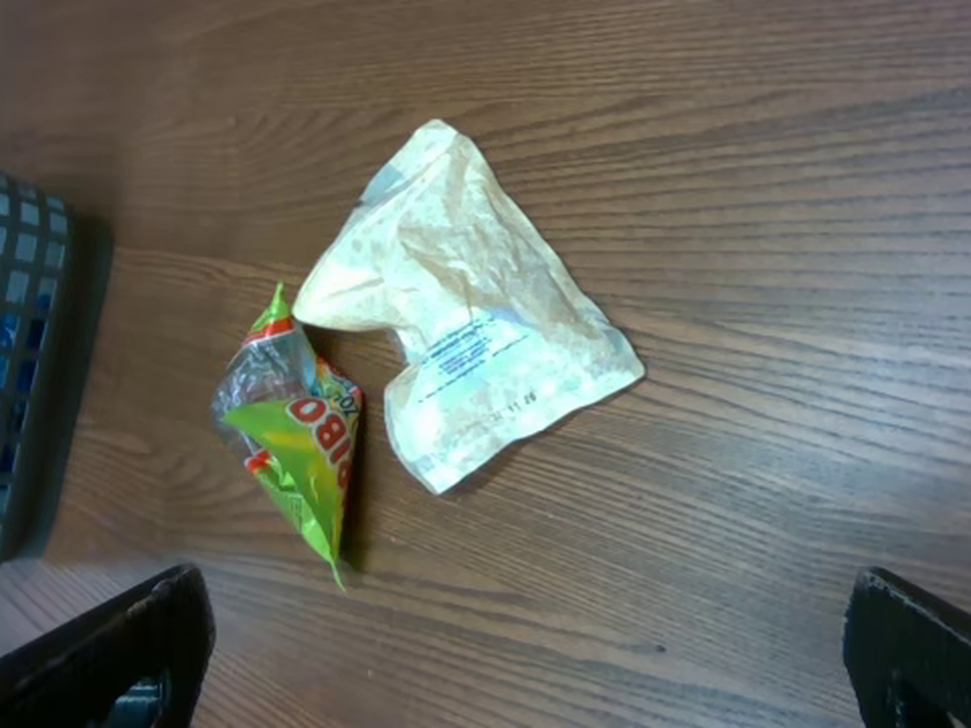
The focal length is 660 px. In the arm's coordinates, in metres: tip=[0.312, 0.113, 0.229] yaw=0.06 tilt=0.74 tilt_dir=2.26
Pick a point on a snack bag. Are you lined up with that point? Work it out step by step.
Snack bag: at (284, 405)
Going straight down, the gripper lands at: (768, 503)
Error right in the picture ≈ -0.262 m
Error up in the picture ≈ 0.049 m
Picture right, in the arm's axes = (cos(yaw), sin(yaw)) = (cos(0.06), sin(0.06)) = (0.998, 0.060)
Picture up, in the arm's axes = (-sin(yaw), cos(yaw)) = (-0.060, 0.998)
Move = error right · picture right + error up · picture up = -0.262 · (0.998, 0.060) + 0.049 · (-0.060, 0.998) = (-0.264, 0.033) m
New position = tip + move = (0.312, 0.113) + (-0.264, 0.033) = (0.048, 0.146) m
Distance to move = √((-0.264)² + 0.033²) = 0.266 m
Lined up (within 0.02 m)? 0.266 ≥ 0.02, so no
